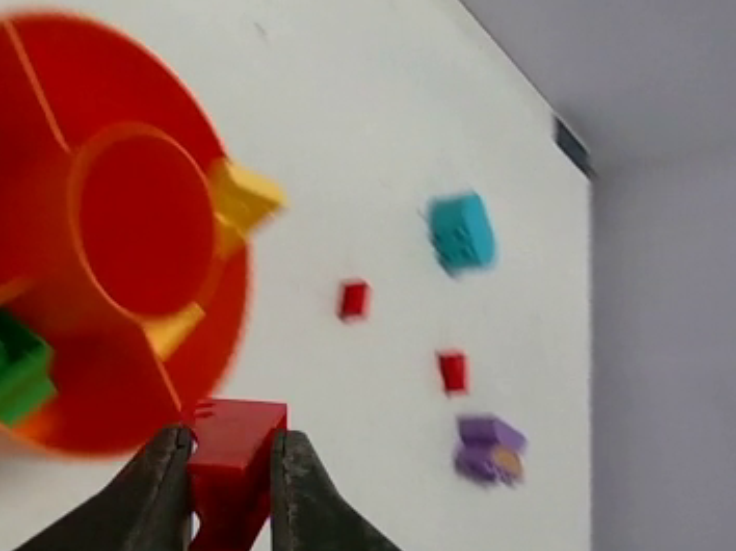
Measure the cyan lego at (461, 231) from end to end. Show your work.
Physical size ≈ 5.5 cm
Endpoints: (455, 198), (469, 267)
Apparent size = sqrt((469 - 455)^2 + (267 - 198)^2) = 70 px
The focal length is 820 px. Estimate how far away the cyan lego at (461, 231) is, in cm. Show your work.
Depth = focal length * physical size / apparent size = 820 * 5.5 / 70 = 64.4 cm
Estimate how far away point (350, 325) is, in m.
0.550
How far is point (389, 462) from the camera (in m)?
0.576
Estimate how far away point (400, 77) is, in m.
0.624
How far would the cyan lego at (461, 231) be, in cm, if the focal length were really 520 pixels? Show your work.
Depth = focal length * physical size / apparent size = 520 * 5.5 / 70 = 40.9 cm
